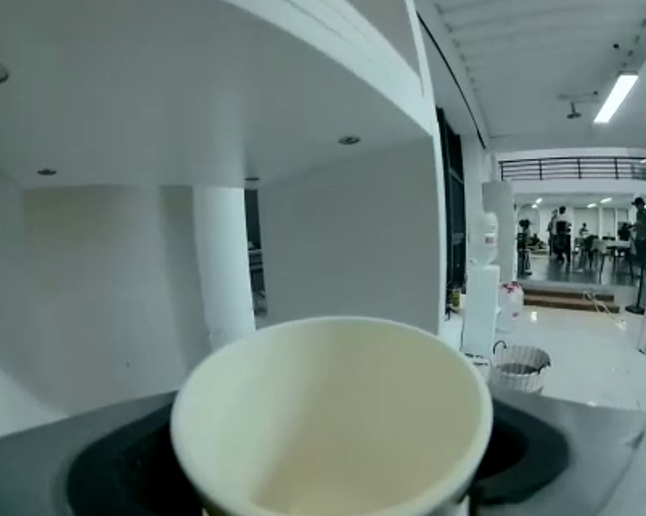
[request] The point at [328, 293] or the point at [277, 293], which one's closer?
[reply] The point at [328, 293].
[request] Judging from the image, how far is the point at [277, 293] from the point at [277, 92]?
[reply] About 23.8 cm.
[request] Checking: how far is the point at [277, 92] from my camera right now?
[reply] About 10.2 cm.
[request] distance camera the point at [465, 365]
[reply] About 7.4 cm.
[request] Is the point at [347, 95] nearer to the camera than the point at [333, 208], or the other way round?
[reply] The point at [347, 95].
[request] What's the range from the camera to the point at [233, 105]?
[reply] About 10.8 cm.
